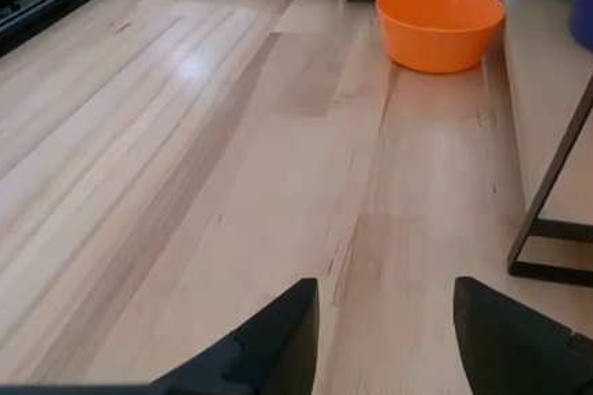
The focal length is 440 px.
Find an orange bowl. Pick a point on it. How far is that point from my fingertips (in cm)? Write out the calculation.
Where the fingertips would meet: at (390, 302), depth: about 11.0 cm
Orange bowl: at (442, 17), depth: about 45.3 cm
Ahead = object depth - fingertip depth = 45.3 - 11.0 = 34.3 cm
Right of the fingertips: about 8.5 cm
Down from the fingertips: about -23.2 cm
Distance = sqrt(ahead^2 + right^2 + down^2) = sqrt(34.3^2 + 8.5^2 + (-23.2)^2) = 42.3 cm
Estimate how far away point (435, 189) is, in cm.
30.3
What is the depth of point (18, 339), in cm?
22.3
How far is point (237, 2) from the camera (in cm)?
53.5
